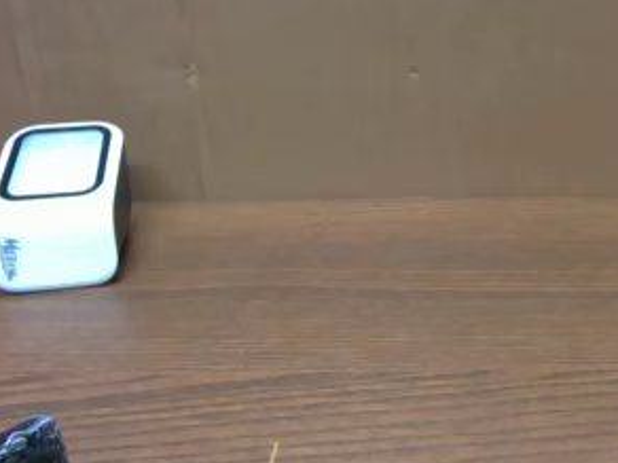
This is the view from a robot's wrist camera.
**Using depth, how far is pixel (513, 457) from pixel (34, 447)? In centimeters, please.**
29.9 cm

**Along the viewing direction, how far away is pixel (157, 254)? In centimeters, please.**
57.2 cm

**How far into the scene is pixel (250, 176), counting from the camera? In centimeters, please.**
65.6 cm

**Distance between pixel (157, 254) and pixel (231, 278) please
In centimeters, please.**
7.9 cm

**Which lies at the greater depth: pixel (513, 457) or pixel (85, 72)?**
Pixel (85, 72)

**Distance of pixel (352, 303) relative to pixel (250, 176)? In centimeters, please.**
21.6 cm

